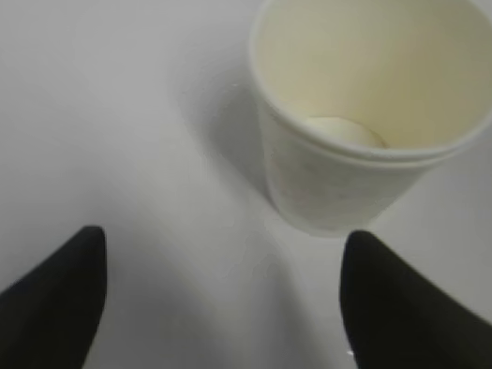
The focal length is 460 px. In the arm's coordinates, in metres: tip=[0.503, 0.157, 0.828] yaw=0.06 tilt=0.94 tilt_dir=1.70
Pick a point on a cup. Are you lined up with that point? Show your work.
Cup: at (345, 97)
Spot straight below the gripper: (240, 304)
Gap right in the image ~ 0.047 m
Gap up in the image ~ 0.081 m
Image right, in the arm's axes = (cos(yaw), sin(yaw)) = (cos(0.06), sin(0.06)) = (0.998, 0.060)
Image up, in the arm's axes = (-sin(yaw), cos(yaw)) = (-0.060, 0.998)
Move = gap right * image right + gap up * image up = 0.047 * (0.998, 0.060) + 0.081 * (-0.060, 0.998) = (0.042, 0.084) m
New position = tip + move = (0.503, 0.157) + (0.042, 0.084) = (0.545, 0.241) m
Distance to move = sqrt(0.042**2 + 0.084**2) = 0.094 m
Lined up (within 0.02 m)? 0.094 >= 0.02, so no
